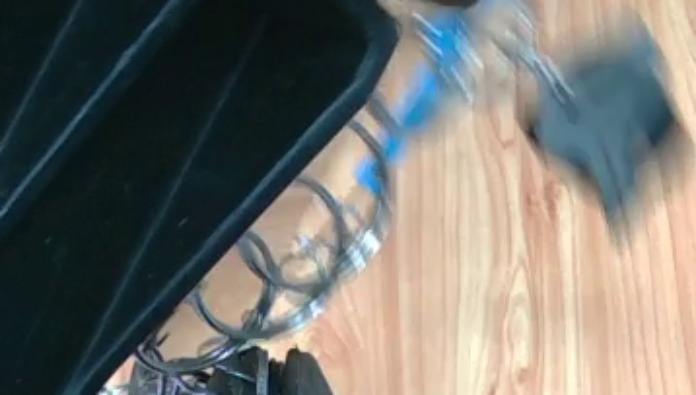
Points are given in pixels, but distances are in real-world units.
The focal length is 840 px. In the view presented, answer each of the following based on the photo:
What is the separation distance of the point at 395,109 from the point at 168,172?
10.87 inches

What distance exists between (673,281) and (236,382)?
0.242m

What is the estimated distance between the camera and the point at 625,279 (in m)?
0.327

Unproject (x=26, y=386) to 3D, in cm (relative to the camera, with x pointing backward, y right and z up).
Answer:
(-8.8, -3.5, -2.1)

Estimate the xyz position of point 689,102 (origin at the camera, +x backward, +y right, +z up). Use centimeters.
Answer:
(-32.5, 12.5, 3.4)

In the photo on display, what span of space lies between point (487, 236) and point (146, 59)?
28.1cm

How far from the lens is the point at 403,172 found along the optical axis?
0.361 meters

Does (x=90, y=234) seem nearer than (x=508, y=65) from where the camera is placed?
Yes

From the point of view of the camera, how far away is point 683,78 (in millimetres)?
326

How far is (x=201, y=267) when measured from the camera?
9.4cm

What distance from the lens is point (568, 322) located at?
33.3 centimetres

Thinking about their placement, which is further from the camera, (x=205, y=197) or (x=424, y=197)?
(x=424, y=197)

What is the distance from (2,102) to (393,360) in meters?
0.297

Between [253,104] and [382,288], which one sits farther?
[382,288]

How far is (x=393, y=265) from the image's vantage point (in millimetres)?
360

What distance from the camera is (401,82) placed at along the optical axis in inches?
14.27

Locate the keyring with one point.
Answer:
(298, 265)

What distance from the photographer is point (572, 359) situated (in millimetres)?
332

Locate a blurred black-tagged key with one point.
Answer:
(607, 123)
